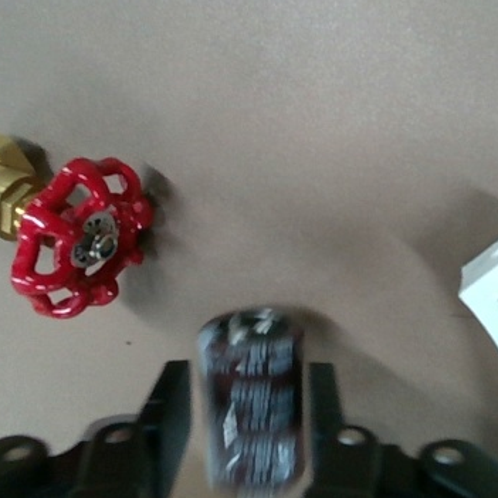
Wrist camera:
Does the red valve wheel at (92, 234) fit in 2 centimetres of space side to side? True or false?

false

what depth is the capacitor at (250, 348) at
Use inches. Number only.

5.8

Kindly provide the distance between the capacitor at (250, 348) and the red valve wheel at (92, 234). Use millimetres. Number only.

58

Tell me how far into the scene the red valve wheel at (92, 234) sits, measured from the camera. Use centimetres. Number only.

16.2

